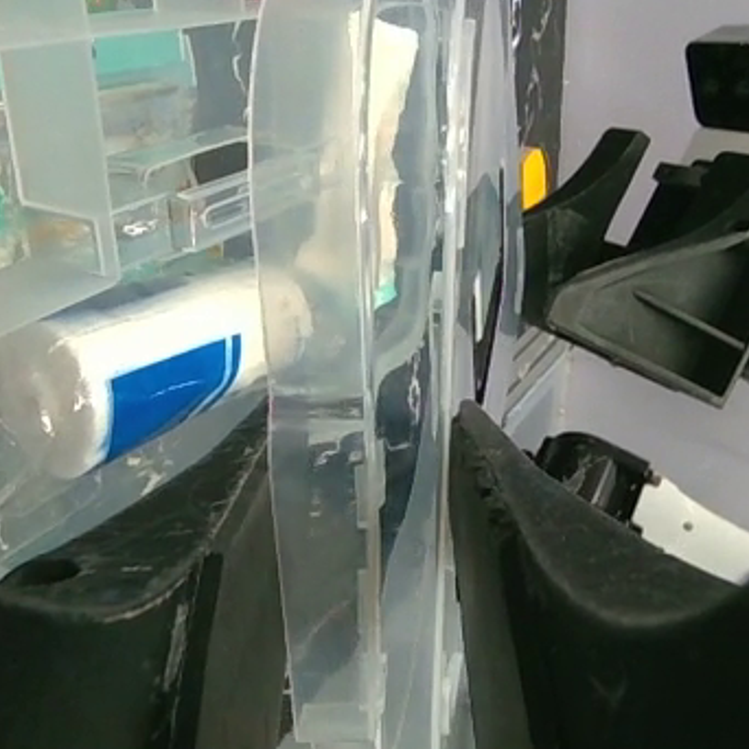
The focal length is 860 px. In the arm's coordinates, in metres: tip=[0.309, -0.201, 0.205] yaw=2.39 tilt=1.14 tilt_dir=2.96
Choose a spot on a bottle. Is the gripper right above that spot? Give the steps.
Bottle: at (104, 377)
Spot straight below the gripper: (123, 339)
Error right in the image ≈ -0.005 m
Error up in the image ≈ -0.006 m
Image right, in the arm's axes = (cos(yaw), sin(yaw)) = (cos(2.39), sin(2.39)) = (-0.731, 0.683)
Image up, in the arm's axes = (-sin(yaw), cos(yaw)) = (-0.683, -0.731)
Move = error right × image right + error up × image up = -0.005 × (-0.731, 0.683) + (-0.006) × (-0.683, -0.731) = (0.008, 0.001) m
Target = tip + move = (0.309, -0.201) + (0.008, 0.001) = (0.317, -0.200) m
Length of the move = √(0.008² + 0.001²) = 0.008 m
Lined up (within 0.02 m)? 0.008 < 0.02, so yes
